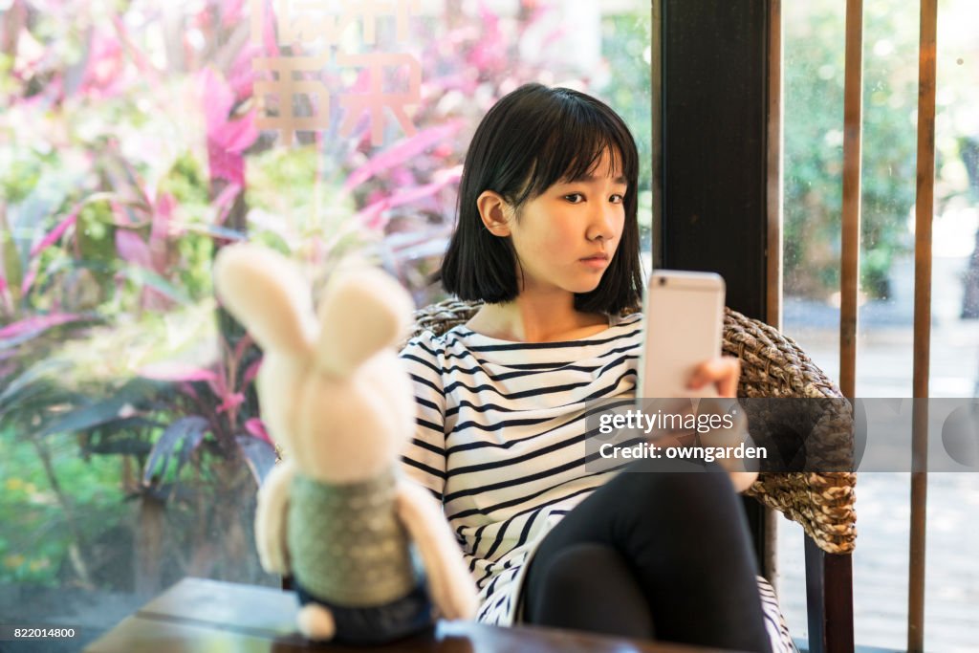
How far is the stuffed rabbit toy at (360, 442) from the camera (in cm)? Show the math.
Edges: (272, 250), (352, 606)
Actual size ≈ 29.2 cm
Size in the image = sqrt((352 - 272)^2 + (606 - 250)^2) = 365 px
Focal length ≈ 830 px
Depth = focal length * actual size / size in the image = 830 * 29.2 / 365 = 66.4 cm
